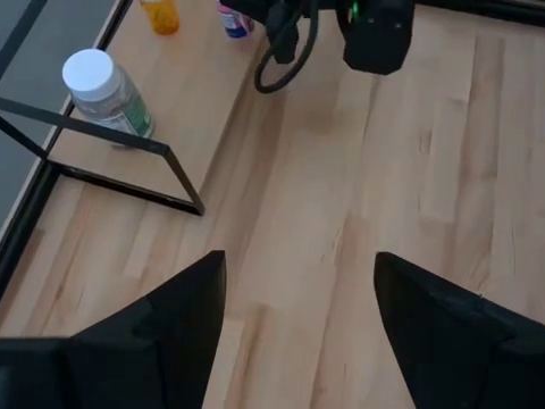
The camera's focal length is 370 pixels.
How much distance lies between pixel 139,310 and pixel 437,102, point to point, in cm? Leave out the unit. 55.6
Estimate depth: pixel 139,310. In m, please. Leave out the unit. 0.069
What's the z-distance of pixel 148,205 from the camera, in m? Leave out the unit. 0.477
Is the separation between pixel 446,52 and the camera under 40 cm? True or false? False
